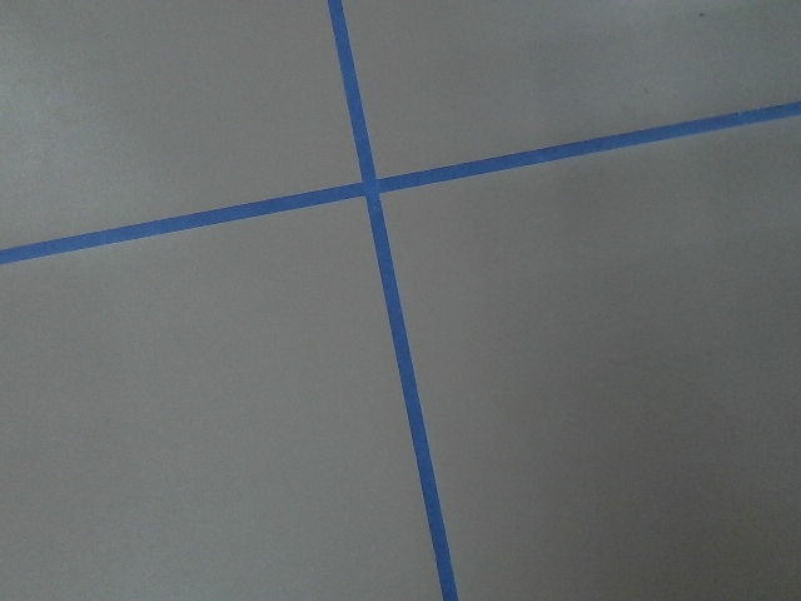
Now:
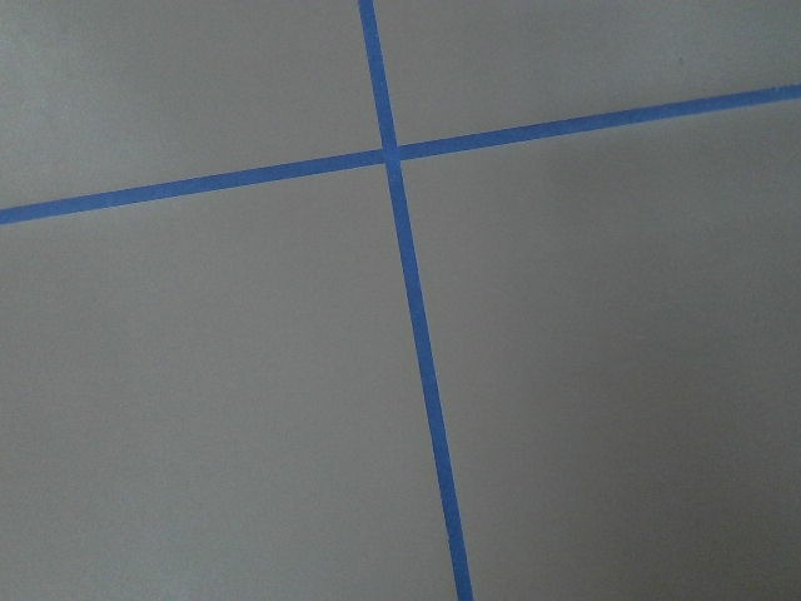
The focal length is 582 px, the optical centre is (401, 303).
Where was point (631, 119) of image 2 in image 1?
[599, 147]
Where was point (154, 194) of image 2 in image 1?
[146, 231]
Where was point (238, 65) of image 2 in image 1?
[224, 107]
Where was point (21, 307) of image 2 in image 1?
[21, 342]
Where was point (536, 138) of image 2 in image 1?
[509, 168]
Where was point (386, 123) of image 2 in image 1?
[365, 158]
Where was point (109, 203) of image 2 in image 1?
[103, 241]
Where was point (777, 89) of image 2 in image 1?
[739, 114]
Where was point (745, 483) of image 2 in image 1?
[723, 495]
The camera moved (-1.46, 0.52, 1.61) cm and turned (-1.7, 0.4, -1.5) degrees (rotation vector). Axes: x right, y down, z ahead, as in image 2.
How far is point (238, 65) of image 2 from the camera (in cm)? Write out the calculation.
Same point in image 1: (224, 107)
Lens distortion: small
Without the rotation = (224, 107) rotated by (1.7, -0.4, 1.5) degrees = (223, 82)
Shift in y = 82 - 65 = 17 px
Pixels from centre = 82 - 303 = -221 px
Depth = (focal length * move down - pixels from centre * move ahead) / shift = (582 * 0.52 - (-221) * 1.61) / 17 = (302.64 - (-355.81)) / 17 = 658.45 / 17 = 38.7 cm
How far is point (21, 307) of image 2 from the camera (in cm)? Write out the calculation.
Same point in image 1: (21, 342)
Lens distortion: small
Without the rotation = (21, 342) rotated by (1.7, -0.4, 1.5) degrees = (15, 315)
Shift in y = 315 - 307 = 8 px, too small to triangulate
Estimated depth ~ 37.6 cm
